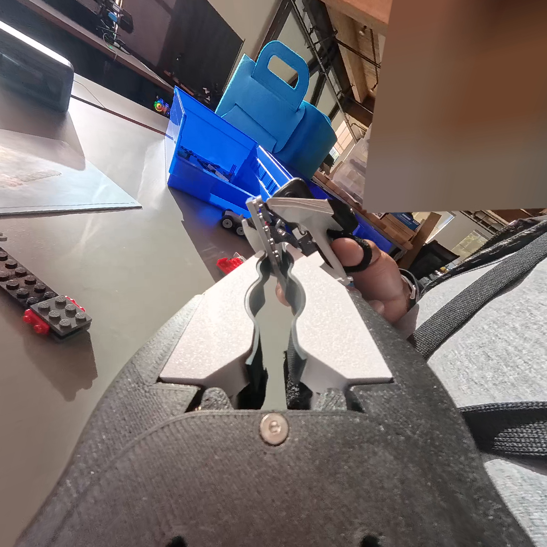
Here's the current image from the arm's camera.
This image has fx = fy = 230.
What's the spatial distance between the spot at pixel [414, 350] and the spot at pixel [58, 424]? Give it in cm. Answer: 15.5
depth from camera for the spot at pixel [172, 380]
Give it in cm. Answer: 6.4
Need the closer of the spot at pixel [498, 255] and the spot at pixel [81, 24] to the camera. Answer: spot at pixel [498, 255]
